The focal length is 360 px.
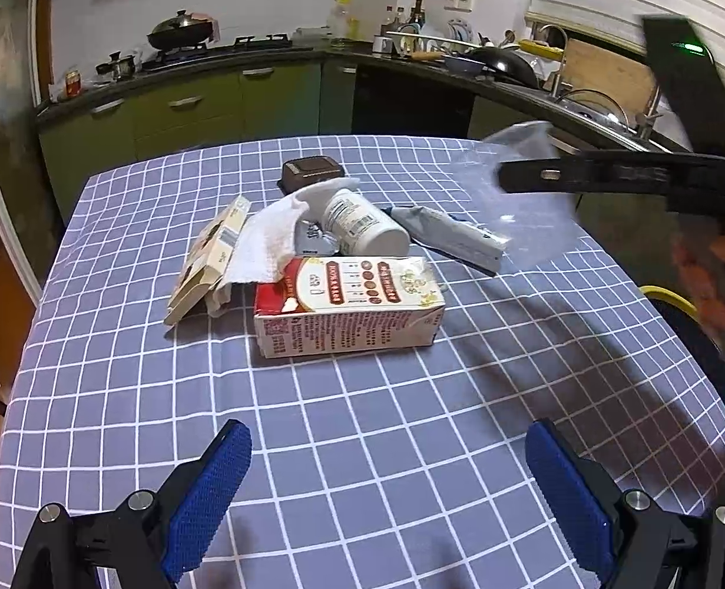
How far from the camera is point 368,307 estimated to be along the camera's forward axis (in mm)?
209

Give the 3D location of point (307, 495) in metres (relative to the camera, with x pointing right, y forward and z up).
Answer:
(-0.029, 0.157, -0.098)

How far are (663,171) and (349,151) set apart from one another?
40.4 centimetres

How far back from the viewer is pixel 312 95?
1.501 meters

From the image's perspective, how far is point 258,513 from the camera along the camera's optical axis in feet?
0.482

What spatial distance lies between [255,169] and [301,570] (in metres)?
0.423

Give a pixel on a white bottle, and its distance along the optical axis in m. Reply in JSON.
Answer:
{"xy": [367, 223], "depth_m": 0.261}

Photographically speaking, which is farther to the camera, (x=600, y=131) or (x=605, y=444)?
(x=600, y=131)

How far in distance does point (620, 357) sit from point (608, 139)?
678 mm

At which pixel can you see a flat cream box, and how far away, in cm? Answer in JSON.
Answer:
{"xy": [208, 264], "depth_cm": 21.7}

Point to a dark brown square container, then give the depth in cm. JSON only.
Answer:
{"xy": [311, 171], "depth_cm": 36.7}

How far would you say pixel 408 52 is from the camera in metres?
1.307

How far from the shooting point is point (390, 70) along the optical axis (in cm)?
113.5

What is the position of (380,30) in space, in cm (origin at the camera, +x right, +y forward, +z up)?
(7.0, 157.8, 143.7)

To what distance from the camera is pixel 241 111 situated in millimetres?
1366

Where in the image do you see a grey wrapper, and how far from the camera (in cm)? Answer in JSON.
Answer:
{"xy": [452, 235], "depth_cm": 30.5}

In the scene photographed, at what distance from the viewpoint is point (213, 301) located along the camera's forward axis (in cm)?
22.6

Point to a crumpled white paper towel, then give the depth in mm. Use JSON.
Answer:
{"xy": [275, 235], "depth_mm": 233}

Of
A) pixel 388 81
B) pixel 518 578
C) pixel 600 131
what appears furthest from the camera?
pixel 388 81

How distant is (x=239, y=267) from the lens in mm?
221

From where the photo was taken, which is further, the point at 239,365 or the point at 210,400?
the point at 239,365

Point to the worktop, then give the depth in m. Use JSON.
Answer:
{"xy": [387, 470], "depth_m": 0.170}

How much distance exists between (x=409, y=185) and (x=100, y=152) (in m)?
1.362
